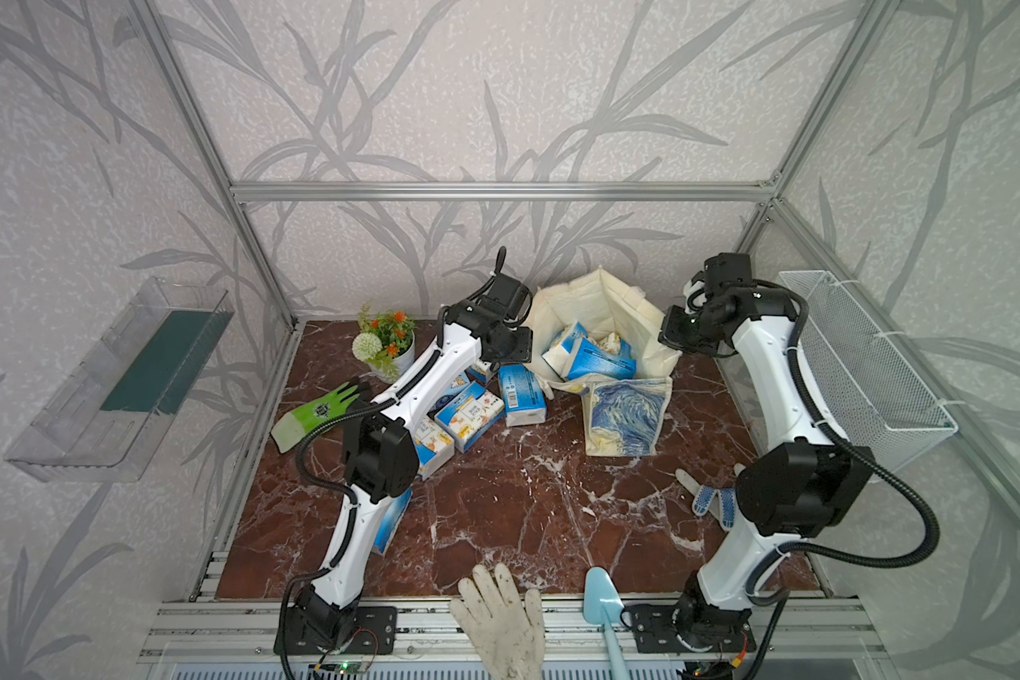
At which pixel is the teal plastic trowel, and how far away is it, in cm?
(603, 606), 77.4 cm
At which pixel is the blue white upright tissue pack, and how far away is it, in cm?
(522, 393), 97.4 cm
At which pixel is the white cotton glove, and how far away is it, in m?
(511, 642), 0.722 m
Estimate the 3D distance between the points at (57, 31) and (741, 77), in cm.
108.5
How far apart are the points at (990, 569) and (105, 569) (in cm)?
125.8
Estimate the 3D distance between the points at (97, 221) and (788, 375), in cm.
97.5
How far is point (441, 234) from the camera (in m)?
1.07
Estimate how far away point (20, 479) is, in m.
0.55
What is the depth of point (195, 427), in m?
0.88
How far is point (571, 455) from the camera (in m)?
0.96
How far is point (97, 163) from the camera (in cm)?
65.5
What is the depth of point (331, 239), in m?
1.07
